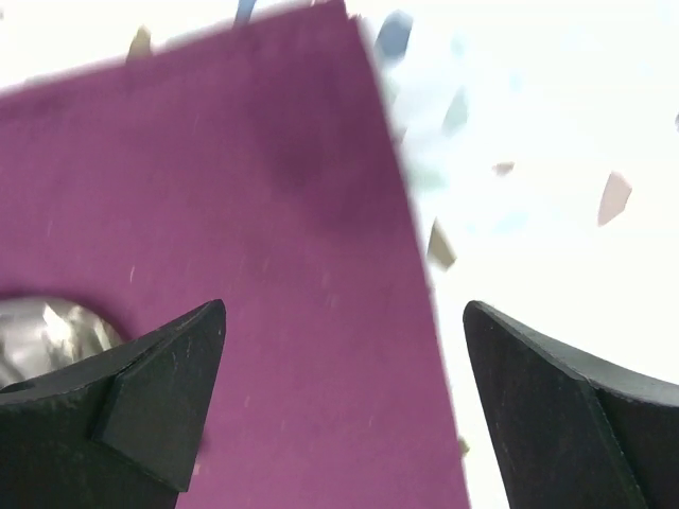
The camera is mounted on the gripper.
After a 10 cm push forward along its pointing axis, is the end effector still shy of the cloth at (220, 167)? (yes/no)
no
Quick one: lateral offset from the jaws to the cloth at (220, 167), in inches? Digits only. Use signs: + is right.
-2.1
